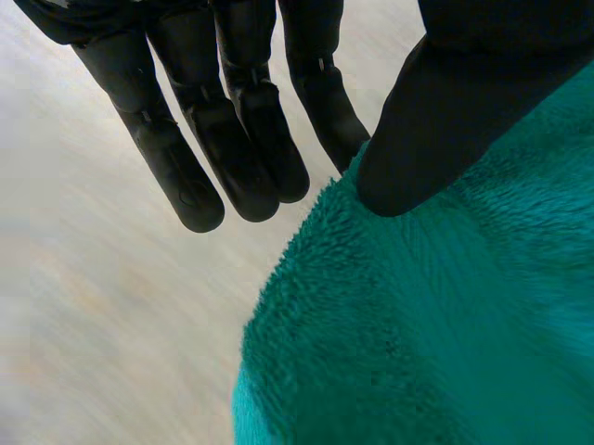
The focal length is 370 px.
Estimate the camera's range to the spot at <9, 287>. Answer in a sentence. The estimated depth of the spot at <9, 287> from the camera is 43.7 cm.
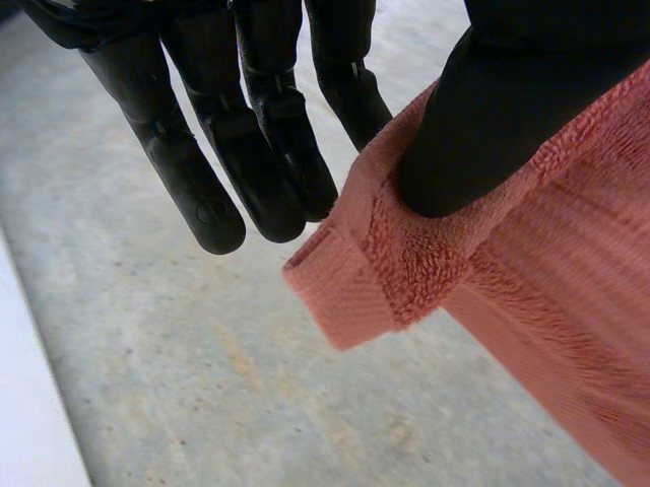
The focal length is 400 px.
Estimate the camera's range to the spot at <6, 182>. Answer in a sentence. The estimated depth of the spot at <6, 182> from the camera is 76.4 cm.
